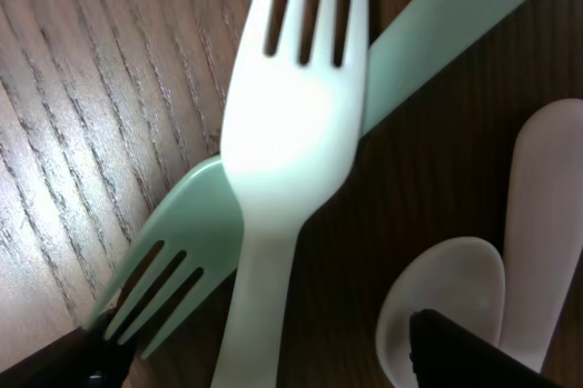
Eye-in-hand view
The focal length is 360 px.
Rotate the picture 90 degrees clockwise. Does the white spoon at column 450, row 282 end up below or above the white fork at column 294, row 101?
below

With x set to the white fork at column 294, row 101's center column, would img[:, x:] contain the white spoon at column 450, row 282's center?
yes

